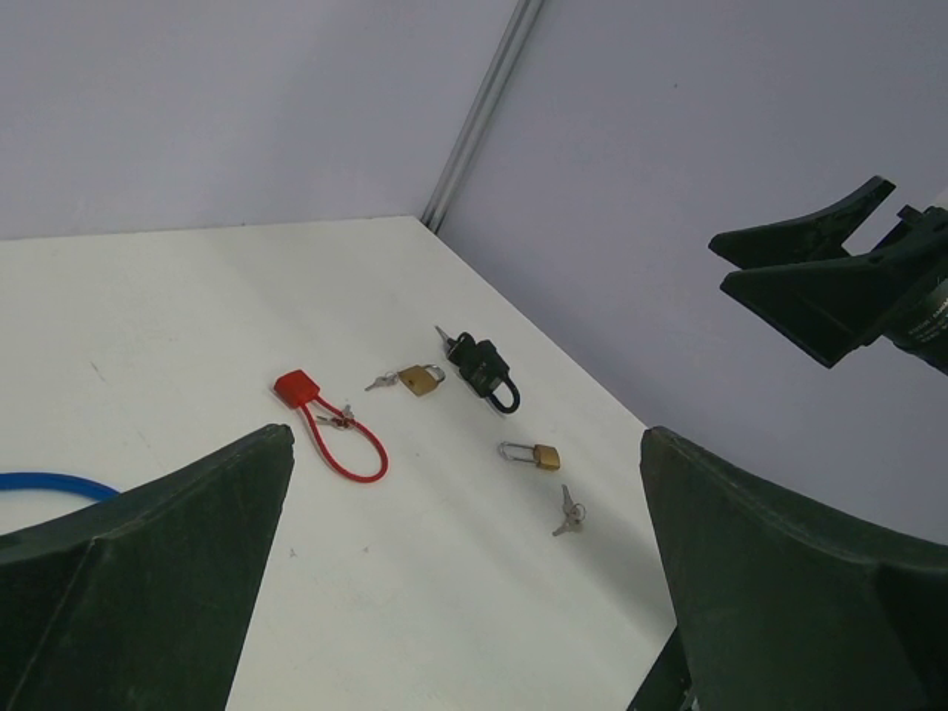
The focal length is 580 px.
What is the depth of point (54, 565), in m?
0.066
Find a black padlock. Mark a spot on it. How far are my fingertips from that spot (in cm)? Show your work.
Where the fingertips would meet: at (463, 436), depth ≈ 14.9 cm
Black padlock: at (482, 369), depth ≈ 69.4 cm
Ahead = object depth - fingertip depth = 69.4 - 14.9 = 54.5 cm
Right of the fingertips ≈ 0.8 cm
Down from the fingertips ≈ -1.2 cm
Distance = sqrt(ahead^2 + right^2 + down^2) = sqrt(54.5^2 + 0.8^2 + (-1.2)^2) = 54.5 cm
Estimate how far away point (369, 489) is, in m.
0.533
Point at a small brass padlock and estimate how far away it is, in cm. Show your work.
Pixel: (544, 455)
Edges: (498, 448), (559, 460)
Span in the image = sqrt((559 - 498)^2 + (460 - 448)^2) = 62 px
True span ≈ 7.3 cm
Depth = focal length * true span / span in the image = 580 * 7.3 / 62 = 68.3 cm
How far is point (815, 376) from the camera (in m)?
0.736
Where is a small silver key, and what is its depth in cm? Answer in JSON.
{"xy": [390, 378], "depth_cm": 65.6}
